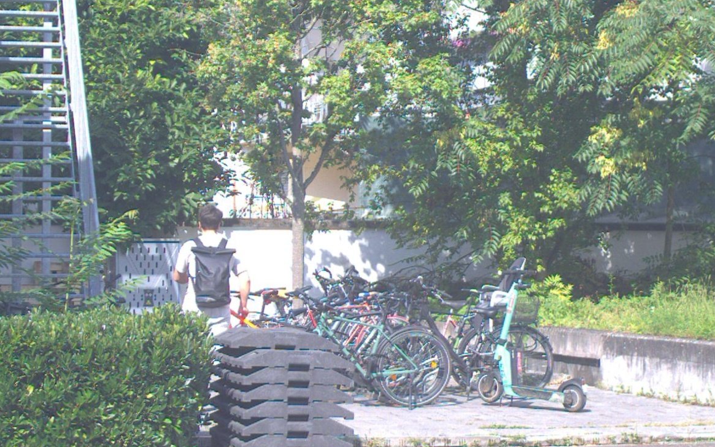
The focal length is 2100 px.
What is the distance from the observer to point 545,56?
23.0 meters

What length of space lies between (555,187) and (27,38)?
692 centimetres

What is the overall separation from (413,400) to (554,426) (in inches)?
82.6

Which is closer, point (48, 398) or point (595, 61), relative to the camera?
point (48, 398)

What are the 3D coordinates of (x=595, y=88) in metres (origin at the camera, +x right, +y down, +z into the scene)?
(2.55, -1.44, 22.62)

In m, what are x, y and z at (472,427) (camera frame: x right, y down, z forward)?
(0.93, 1.64, 17.06)

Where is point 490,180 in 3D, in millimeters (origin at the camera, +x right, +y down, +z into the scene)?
(1502, -489, 23882)

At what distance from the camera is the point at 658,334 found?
20.8m

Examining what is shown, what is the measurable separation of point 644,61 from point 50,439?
9.19 metres

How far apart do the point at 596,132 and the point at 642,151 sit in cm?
219

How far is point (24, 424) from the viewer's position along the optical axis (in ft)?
44.4

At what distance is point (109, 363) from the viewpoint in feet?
45.0

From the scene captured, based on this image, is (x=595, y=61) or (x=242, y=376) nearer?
(x=242, y=376)

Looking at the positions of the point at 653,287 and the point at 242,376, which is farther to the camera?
the point at 653,287

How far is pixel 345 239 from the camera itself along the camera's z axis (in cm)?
2767

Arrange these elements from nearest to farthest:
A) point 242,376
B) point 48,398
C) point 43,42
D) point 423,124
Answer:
point 48,398
point 242,376
point 43,42
point 423,124

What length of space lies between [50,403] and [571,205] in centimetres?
1168

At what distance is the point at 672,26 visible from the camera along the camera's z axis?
68.1ft

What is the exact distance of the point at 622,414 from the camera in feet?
60.2

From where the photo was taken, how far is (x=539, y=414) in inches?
723

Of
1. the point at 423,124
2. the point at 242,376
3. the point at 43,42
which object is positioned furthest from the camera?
the point at 423,124

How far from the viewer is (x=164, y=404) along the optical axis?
13.9m

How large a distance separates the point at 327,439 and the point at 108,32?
43.7 ft
